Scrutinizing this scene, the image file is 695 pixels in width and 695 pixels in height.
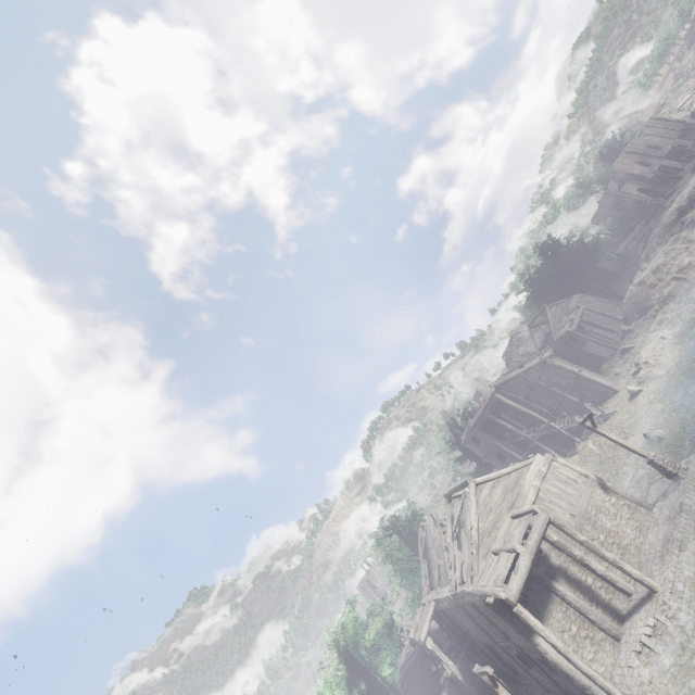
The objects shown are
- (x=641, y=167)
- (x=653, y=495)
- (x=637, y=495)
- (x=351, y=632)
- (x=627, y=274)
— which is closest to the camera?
(x=653, y=495)

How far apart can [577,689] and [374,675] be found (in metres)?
22.9

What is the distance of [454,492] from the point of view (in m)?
22.5

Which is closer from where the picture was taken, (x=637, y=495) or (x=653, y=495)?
(x=653, y=495)

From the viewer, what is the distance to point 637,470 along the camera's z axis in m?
23.5

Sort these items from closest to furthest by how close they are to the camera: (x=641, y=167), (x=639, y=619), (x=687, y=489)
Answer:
(x=639, y=619), (x=687, y=489), (x=641, y=167)

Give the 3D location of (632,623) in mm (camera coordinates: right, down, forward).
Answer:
(12683, 12296, 15461)

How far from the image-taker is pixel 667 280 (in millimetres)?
34281

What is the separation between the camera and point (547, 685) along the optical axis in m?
17.7

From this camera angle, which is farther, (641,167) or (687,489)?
(641,167)

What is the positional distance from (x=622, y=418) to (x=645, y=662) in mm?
19350

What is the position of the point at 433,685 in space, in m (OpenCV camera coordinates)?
(8.81, 34.53, 35.47)

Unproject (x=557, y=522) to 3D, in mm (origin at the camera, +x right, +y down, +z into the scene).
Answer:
(10289, 8588, 17016)

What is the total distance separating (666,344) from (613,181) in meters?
71.4

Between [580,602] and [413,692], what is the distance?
3223cm

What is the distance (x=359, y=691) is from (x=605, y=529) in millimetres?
26726

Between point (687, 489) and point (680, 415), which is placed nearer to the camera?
point (687, 489)

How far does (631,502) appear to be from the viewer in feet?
64.3

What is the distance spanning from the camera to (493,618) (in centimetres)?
1761

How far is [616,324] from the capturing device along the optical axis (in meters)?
41.9

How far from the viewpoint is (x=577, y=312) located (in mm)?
43719

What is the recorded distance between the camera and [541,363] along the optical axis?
34.9 metres

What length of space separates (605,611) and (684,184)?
62074 millimetres
